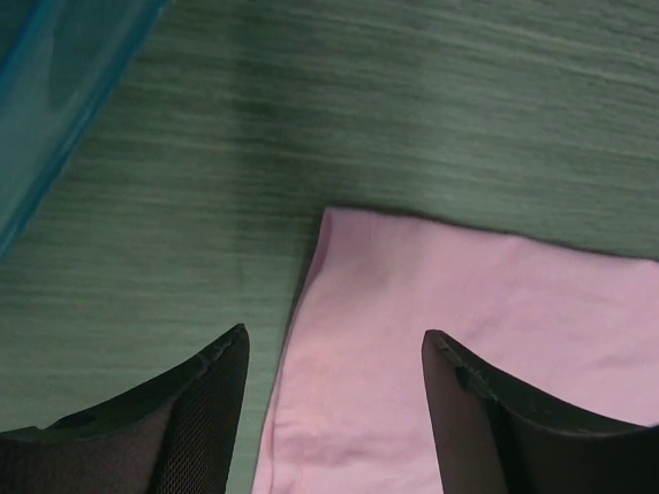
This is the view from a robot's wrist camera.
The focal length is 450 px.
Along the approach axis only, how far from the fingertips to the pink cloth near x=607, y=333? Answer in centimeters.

2.9 centimeters

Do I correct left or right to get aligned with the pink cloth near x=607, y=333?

right

